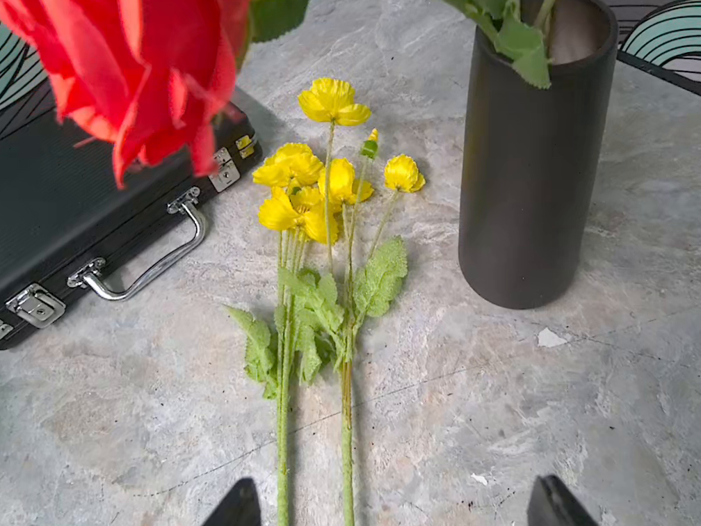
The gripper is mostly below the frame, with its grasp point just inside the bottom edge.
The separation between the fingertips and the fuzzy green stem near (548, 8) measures 0.25 m.
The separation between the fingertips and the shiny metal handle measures 0.43 m.
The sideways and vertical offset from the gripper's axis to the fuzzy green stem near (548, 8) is 0.09 m right and 0.08 m up.
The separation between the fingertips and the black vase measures 0.21 m.
